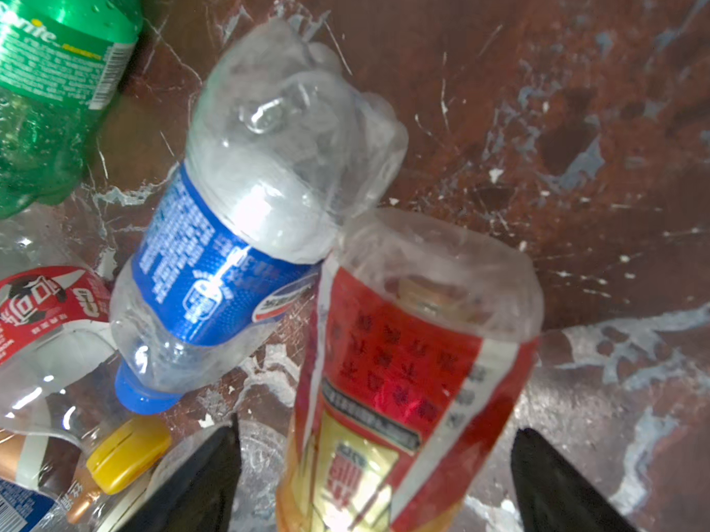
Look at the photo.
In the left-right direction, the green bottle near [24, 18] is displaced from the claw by twelve centimetres left.
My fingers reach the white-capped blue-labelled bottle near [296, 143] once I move two centimetres left, seven centimetres up and two centimetres forward.
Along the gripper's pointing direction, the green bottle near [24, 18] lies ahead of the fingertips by eight centimetres.
